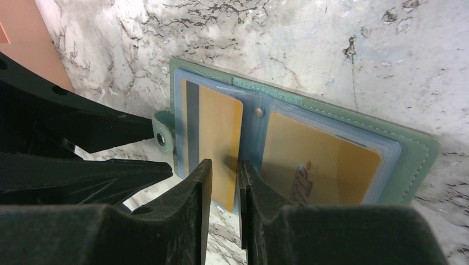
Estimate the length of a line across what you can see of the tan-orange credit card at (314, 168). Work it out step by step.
Real size: about 5.6 cm
Edges: (264, 149), (367, 189)
Size in pixels = sqrt((367 - 264)^2 + (189 - 149)^2) = 110 px
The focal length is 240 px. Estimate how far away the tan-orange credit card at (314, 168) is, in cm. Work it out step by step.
Depth = focal length * real size / size in pixels = 240 * 5.6 / 110 = 12.2 cm
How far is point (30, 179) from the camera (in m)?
0.127
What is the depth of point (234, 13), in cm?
13.0
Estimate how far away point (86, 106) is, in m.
0.170
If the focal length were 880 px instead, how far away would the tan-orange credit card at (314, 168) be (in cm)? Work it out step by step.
Depth = focal length * real size / size in pixels = 880 * 5.6 / 110 = 44.8 cm
